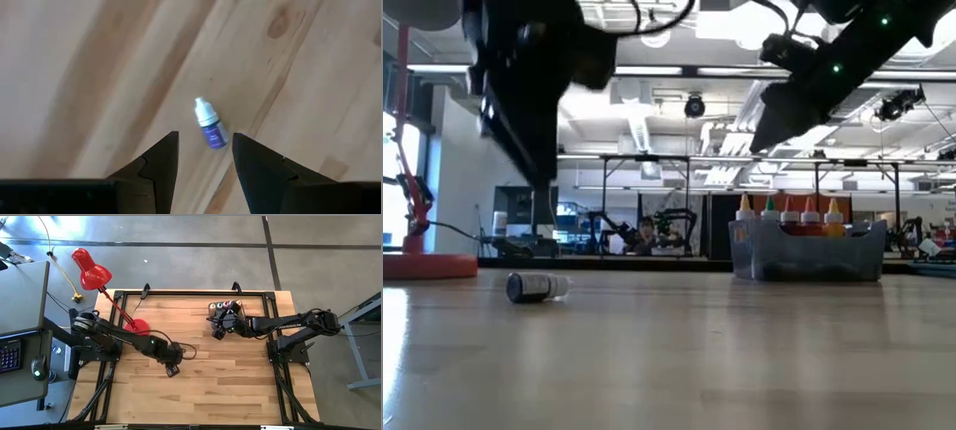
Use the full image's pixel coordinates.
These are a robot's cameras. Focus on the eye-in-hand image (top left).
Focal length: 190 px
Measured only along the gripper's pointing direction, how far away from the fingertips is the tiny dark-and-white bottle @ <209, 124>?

About 65 millimeters.

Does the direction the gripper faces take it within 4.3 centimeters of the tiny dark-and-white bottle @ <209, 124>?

Yes

